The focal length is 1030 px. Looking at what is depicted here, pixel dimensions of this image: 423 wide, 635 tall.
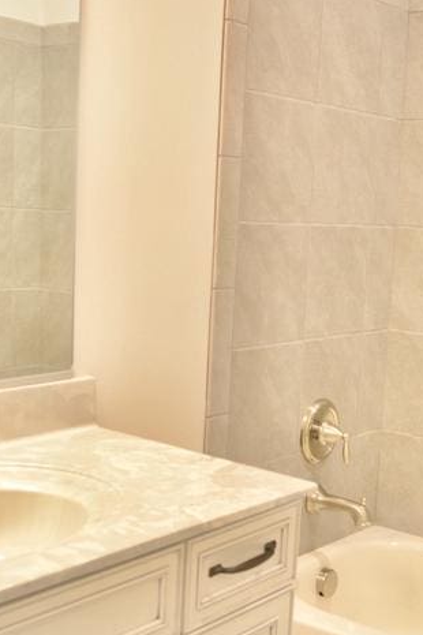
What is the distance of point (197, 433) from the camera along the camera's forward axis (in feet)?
7.49

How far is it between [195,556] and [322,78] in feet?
4.62

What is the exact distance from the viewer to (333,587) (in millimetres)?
2700

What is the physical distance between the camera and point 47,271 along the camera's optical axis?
7.03ft

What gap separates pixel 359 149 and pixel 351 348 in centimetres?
53

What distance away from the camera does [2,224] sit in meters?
2.03

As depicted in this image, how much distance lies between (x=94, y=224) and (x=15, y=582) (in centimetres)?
114

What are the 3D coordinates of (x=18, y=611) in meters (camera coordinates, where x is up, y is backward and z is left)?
(-0.37, -1.28, 0.24)

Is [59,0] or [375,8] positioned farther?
[375,8]

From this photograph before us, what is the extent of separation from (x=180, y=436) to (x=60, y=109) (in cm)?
75

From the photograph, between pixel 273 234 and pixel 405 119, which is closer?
pixel 273 234

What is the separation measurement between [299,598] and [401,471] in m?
0.60

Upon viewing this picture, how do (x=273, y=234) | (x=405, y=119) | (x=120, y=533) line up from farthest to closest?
(x=405, y=119)
(x=273, y=234)
(x=120, y=533)

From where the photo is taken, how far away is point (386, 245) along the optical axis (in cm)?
291

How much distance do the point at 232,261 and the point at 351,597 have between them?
3.53 feet

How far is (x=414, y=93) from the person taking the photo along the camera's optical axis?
2.88m

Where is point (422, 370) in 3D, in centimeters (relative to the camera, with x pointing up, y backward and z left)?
(-15, -292, -60)

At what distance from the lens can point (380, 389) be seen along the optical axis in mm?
2974

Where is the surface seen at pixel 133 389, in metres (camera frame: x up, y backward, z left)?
(-0.16, -2.27, 0.17)

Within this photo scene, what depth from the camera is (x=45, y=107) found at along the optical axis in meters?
2.11

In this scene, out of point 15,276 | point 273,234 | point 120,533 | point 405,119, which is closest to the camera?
point 120,533

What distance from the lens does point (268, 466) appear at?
2.51 metres

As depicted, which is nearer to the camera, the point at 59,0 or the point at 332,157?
the point at 59,0
